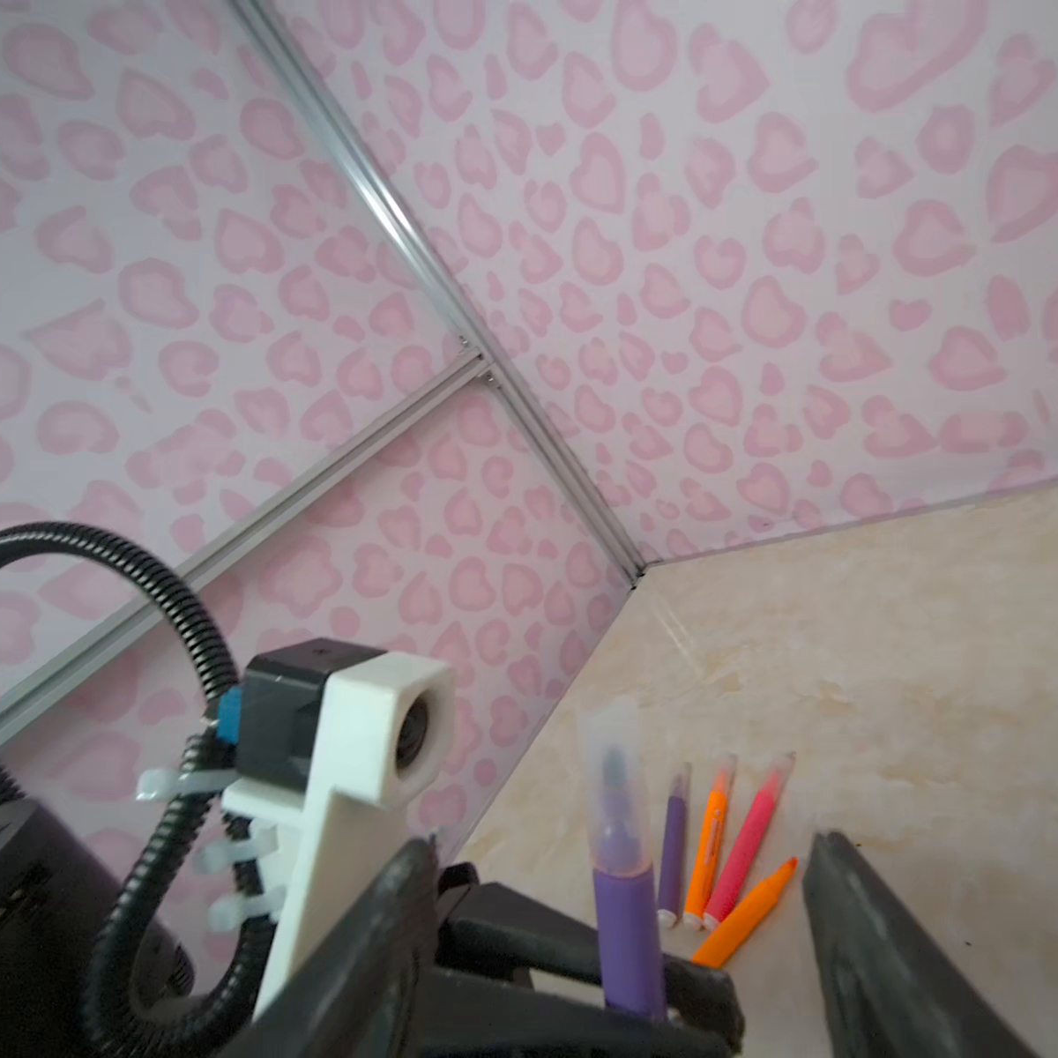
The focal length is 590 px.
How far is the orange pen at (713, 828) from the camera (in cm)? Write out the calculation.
Real size ≈ 13.7 cm
Edge pixels: (692, 927), (730, 754)
Size in the image = √((730 - 692)² + (927 - 754)²) = 177 px
Depth = focal length · real size / size in the image = 590 · 13.7 / 177 = 45.7 cm
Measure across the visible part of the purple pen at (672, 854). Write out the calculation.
Real size ≈ 12.6 cm
Edge pixels: (667, 928), (678, 772)
Size in the image = √((678 - 667)² + (928 - 772)²) = 156 px
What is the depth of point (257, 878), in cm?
16.5
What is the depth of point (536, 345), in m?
0.84
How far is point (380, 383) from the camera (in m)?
0.78
